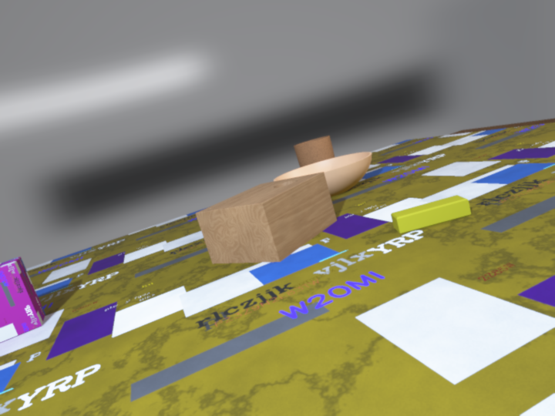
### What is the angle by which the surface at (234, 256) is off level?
90 deg.

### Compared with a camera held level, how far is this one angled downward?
11 deg.

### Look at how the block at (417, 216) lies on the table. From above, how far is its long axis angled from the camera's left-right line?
1 deg.

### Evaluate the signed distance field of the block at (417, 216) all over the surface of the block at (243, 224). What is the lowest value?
9 centimetres.

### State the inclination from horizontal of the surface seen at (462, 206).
89 deg.

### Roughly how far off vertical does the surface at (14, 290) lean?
0 deg.

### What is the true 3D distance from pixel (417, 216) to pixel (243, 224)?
16 centimetres.

